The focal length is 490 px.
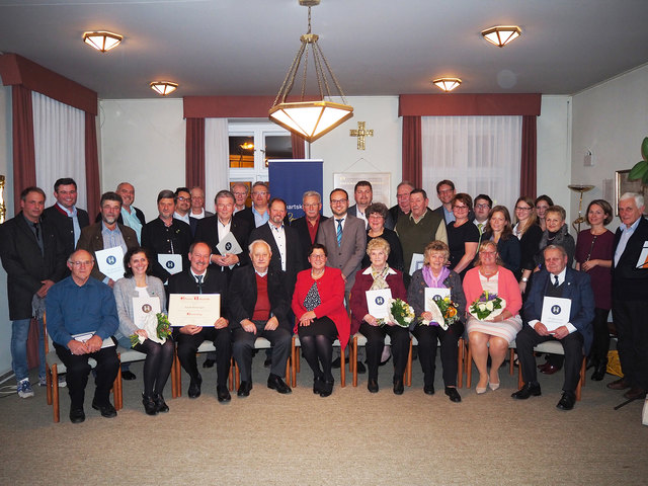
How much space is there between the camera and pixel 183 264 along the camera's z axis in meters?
5.46

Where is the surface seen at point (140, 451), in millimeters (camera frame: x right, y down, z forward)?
(-1353, 1531, 3627)

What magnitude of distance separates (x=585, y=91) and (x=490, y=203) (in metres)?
3.77

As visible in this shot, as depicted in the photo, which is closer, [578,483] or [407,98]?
[578,483]

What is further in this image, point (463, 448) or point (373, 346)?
point (373, 346)

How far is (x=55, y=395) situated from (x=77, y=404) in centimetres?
19

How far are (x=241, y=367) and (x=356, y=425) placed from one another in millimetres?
1300

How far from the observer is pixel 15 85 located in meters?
5.89

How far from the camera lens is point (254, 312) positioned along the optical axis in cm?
496

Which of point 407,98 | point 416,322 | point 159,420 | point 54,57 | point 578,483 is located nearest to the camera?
point 578,483

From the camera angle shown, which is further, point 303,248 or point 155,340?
point 303,248

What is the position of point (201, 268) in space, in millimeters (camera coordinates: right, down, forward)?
(-1176, 249, 4750)

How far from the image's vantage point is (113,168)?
855cm

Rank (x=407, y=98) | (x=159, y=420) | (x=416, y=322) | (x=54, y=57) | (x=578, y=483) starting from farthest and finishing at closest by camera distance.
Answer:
(x=407, y=98) → (x=54, y=57) → (x=416, y=322) → (x=159, y=420) → (x=578, y=483)

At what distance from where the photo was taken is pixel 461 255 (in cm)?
551

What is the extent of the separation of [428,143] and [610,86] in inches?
109

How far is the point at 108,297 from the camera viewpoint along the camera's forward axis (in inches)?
174

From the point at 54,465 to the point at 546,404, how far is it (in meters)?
4.03

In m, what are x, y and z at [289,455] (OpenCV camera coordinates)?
(-0.25, 1.54, 3.57)

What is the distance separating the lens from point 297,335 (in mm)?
4992

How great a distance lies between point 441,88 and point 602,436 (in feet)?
17.0

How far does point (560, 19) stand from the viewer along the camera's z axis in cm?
484

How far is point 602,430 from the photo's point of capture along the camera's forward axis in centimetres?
393
